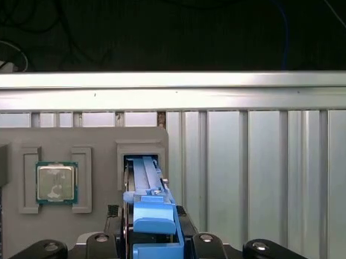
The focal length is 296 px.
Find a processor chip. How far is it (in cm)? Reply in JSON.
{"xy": [57, 183], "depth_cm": 26.0}
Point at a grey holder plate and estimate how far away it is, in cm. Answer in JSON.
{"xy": [104, 145], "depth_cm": 27.3}
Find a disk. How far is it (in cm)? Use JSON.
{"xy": [148, 198], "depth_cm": 14.6}
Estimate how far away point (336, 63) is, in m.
1.13
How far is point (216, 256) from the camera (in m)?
0.10
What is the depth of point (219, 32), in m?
1.11
